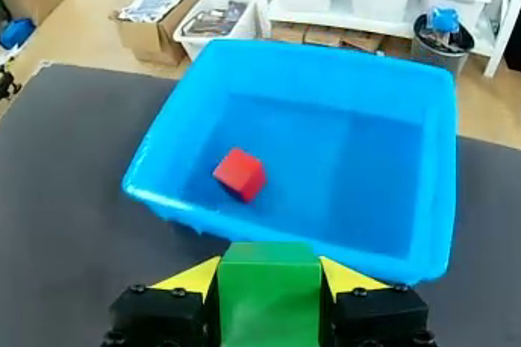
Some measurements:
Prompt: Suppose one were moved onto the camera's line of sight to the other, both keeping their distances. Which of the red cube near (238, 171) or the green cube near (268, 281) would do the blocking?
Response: the green cube

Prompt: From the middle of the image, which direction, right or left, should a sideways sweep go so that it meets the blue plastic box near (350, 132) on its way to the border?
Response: right

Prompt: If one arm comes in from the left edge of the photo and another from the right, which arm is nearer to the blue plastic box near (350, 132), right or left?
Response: right

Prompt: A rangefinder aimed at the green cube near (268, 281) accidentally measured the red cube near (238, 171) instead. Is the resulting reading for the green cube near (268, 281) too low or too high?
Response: too high

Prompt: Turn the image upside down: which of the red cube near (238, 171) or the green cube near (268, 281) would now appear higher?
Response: the green cube

